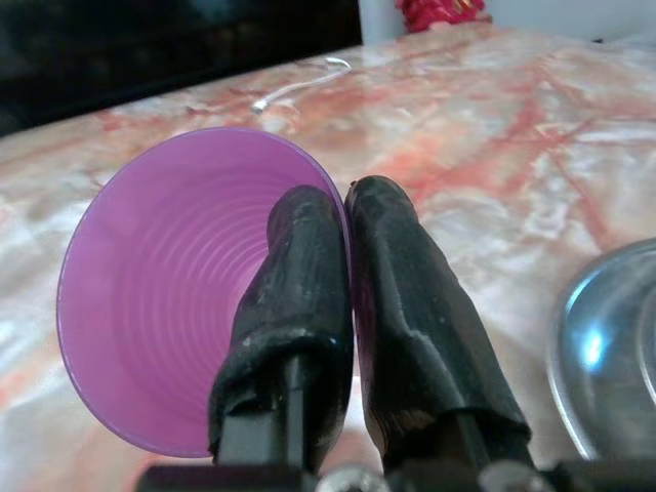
> Estimate the distance from the camera to pixel [361, 205]. Reply in plain English.
About 0.086 m.
> How much distance separates the camera from pixel [148, 195]? Reply in plain English.
Around 0.116 m.
> Tell me how far into the scene pixel [25, 403] sits, measured from the camera. Reply in plain English.
I'd say 0.230 m.
> Looking at this photo, what's the depth of pixel [436, 137]? Reply in plain English.
It's about 0.434 m away.
> Can you tell how far pixel [187, 175] is from the camera? Reply in plain English.
Approximately 0.119 m.
